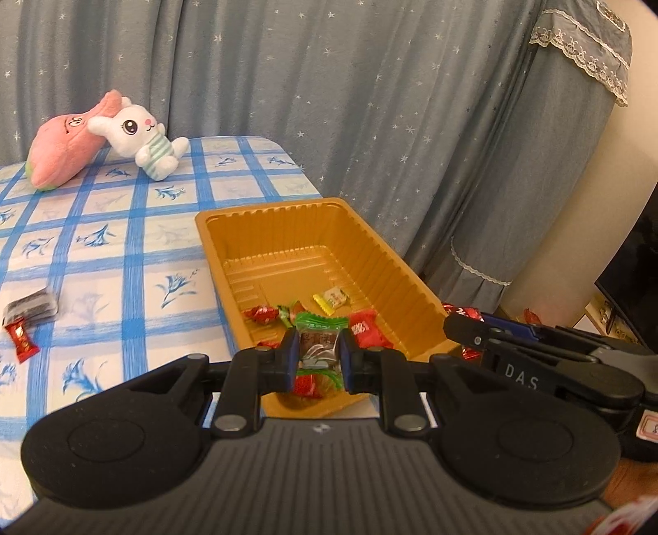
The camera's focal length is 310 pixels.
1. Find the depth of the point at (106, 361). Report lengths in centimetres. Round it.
24
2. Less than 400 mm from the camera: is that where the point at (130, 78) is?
No
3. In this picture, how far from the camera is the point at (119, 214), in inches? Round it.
16
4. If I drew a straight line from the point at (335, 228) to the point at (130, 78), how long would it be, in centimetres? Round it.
57
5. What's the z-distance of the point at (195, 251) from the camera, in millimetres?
385
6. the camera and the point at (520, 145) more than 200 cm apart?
No
